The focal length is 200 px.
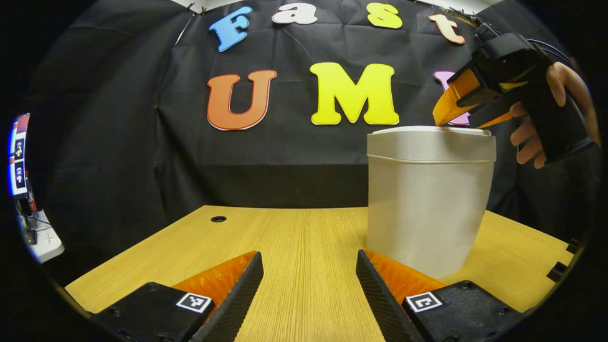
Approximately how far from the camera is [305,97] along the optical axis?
68.6 cm

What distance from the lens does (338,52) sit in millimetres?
667

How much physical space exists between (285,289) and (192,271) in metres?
0.176

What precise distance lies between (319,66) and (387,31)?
0.425 m

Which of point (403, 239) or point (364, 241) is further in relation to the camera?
point (364, 241)

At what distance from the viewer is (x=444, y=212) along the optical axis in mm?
207

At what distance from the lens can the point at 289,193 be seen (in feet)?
2.284

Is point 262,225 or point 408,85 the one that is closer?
point 262,225

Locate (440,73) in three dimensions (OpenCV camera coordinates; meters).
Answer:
(0.593, -0.494, 0.624)

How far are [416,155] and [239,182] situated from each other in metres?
0.619

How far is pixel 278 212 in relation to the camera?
0.650 meters

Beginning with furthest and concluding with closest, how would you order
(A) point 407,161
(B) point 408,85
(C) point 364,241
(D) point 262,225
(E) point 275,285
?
(B) point 408,85, (D) point 262,225, (C) point 364,241, (E) point 275,285, (A) point 407,161

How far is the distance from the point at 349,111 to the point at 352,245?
1.696ft

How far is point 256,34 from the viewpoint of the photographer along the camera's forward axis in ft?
2.206

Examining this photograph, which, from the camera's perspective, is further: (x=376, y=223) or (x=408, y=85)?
(x=408, y=85)

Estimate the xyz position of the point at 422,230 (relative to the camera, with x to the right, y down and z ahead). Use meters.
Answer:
(0.153, 0.089, 0.215)

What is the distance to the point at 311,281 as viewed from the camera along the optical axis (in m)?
0.280

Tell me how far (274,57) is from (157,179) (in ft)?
2.462

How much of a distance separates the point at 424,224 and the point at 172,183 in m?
0.864

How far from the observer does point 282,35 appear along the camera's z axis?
0.676 m

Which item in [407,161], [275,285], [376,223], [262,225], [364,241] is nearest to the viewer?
[407,161]

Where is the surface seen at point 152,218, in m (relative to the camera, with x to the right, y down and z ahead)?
(-0.643, 0.224, 0.638)

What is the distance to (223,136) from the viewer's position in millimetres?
687
